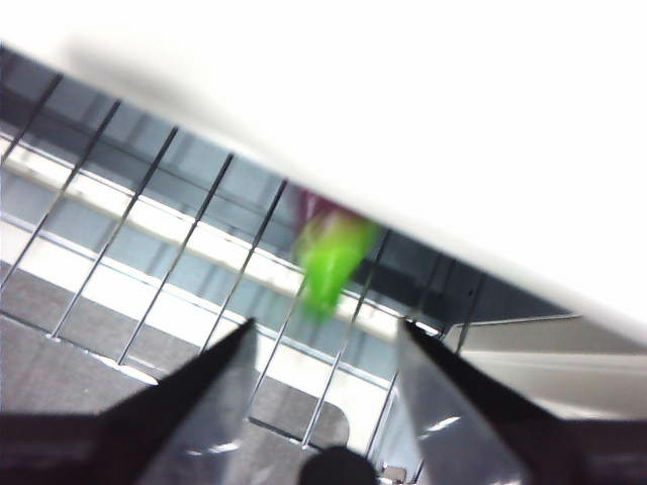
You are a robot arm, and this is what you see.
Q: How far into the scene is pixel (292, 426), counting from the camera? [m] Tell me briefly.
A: The camera sees pixel (292, 426) at a depth of 0.238 metres.
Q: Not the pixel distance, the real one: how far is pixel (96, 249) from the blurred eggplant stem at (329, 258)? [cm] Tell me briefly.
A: The straight-line distance between pixel (96, 249) and the blurred eggplant stem at (329, 258) is 13.6 centimetres.
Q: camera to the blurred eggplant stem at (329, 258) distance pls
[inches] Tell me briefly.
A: From the viewpoint of this photo, the blurred eggplant stem at (329, 258) is 6.2 inches away.
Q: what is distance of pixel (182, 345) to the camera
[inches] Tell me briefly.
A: From the lens, pixel (182, 345) is about 9.2 inches away.
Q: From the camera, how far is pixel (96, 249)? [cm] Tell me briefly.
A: The distance from the camera to pixel (96, 249) is 22.9 centimetres.
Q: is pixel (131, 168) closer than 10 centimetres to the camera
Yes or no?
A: no
